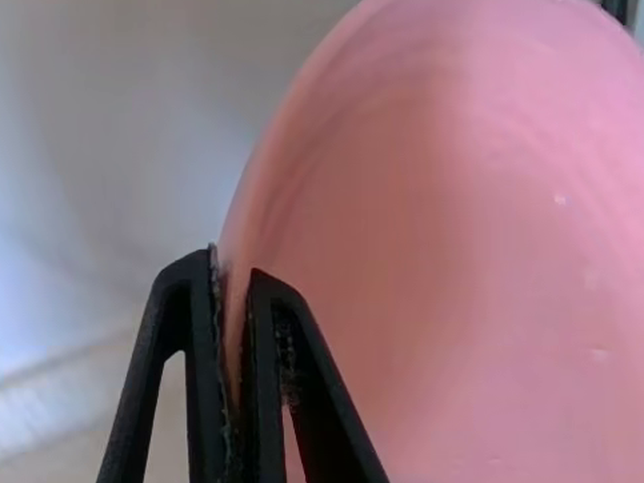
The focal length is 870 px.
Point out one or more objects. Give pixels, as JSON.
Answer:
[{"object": "pink plate", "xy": [546, 367]}]

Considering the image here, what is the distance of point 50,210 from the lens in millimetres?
395

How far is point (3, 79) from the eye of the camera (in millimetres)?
356

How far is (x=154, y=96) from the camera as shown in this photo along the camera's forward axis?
1.285 ft

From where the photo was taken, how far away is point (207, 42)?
1.282 feet

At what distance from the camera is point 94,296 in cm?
42.8

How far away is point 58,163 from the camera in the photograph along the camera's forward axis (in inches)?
15.19

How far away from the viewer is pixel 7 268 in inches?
15.77

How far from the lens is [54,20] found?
13.92 inches
